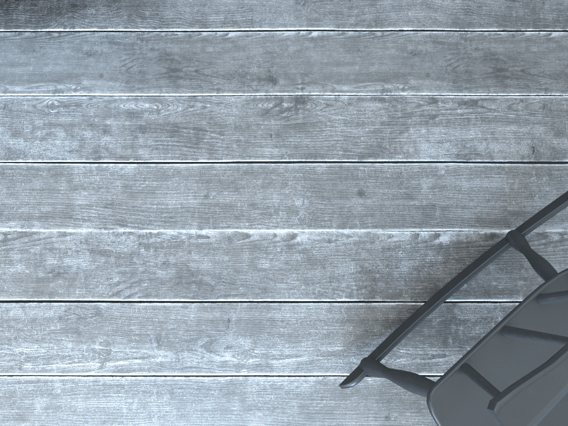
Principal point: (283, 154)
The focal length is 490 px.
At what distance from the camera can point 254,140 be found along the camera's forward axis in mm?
1243

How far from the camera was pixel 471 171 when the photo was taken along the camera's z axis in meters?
1.23

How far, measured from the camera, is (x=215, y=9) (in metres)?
1.28

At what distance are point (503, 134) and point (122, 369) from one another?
1.11 meters

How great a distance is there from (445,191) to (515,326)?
1.44 feet

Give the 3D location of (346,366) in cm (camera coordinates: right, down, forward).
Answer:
(15, 51, 118)

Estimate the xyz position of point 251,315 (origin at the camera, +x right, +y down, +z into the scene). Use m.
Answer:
(-0.08, 0.39, 1.19)

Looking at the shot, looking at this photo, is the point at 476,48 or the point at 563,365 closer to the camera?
the point at 563,365

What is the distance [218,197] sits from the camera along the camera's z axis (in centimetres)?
123

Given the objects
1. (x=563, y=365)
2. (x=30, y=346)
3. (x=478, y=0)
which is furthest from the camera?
(x=478, y=0)

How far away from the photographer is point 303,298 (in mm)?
1197

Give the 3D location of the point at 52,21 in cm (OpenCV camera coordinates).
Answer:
(-61, -35, 128)

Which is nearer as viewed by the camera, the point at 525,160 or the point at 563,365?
the point at 563,365

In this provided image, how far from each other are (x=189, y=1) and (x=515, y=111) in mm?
891

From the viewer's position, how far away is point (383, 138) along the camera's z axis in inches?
49.0

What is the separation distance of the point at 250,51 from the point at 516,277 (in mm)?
875

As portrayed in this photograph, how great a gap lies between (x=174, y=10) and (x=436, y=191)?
32.4 inches

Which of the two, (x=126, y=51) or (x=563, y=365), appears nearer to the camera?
(x=563, y=365)

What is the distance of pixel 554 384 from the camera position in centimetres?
58

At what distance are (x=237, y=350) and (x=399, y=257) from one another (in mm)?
456

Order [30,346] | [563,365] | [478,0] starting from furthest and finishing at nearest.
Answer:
1. [478,0]
2. [30,346]
3. [563,365]

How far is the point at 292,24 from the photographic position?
1.28 m

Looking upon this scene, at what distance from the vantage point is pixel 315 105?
1.25m
